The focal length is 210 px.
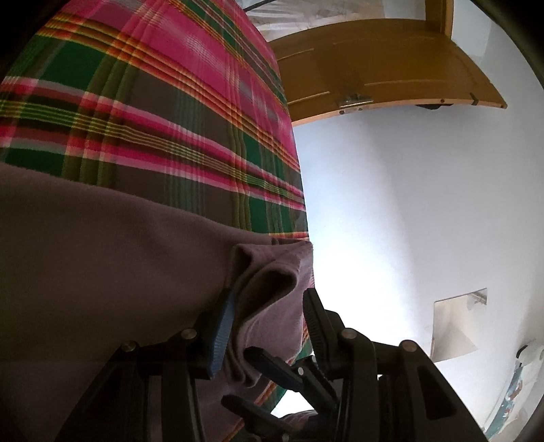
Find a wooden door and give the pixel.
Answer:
(374, 68)

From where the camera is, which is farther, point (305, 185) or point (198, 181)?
point (305, 185)

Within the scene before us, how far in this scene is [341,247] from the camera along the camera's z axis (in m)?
1.134

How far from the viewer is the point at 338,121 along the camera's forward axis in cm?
109.3

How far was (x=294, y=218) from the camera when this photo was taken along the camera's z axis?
0.318 meters

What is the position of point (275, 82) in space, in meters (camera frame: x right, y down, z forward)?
(0.013, -0.342, 0.361)

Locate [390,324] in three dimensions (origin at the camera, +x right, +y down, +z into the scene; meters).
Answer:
(0.704, 0.500, 1.003)

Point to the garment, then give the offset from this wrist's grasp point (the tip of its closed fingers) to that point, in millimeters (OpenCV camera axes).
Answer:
[102,255], offset (-71, -28, -63)

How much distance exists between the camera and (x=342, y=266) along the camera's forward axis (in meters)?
1.137

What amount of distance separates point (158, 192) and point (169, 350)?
0.083m

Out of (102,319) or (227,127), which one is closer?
(102,319)

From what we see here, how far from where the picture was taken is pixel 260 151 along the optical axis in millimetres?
238

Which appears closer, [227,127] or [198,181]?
[198,181]

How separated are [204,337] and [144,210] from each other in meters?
0.064

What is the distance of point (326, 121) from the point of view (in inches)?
44.39

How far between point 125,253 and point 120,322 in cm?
3.2

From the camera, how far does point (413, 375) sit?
4.8cm

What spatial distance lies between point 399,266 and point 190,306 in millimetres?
1164

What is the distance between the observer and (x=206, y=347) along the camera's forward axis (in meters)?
0.071
